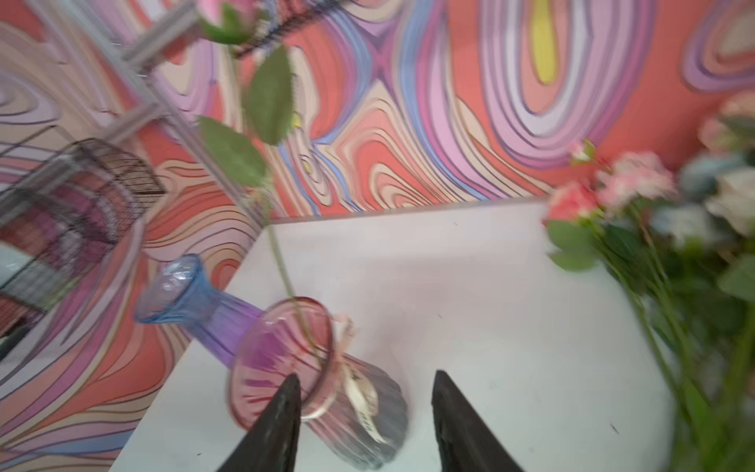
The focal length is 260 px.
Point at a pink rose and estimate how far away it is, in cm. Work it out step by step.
Position in the image: (572, 203)
Edge pixels: (571, 221), (574, 181)
Size in pixels = sqrt((574 - 571)**2 + (221 - 181)**2) = 40 px
True size ~ 5.5 cm
Distance from the camera = focal length * true size / size in pixels = 260 * 5.5 / 40 = 35.8 cm
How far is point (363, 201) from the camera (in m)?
0.669
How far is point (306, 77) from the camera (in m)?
0.496
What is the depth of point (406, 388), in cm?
36.1
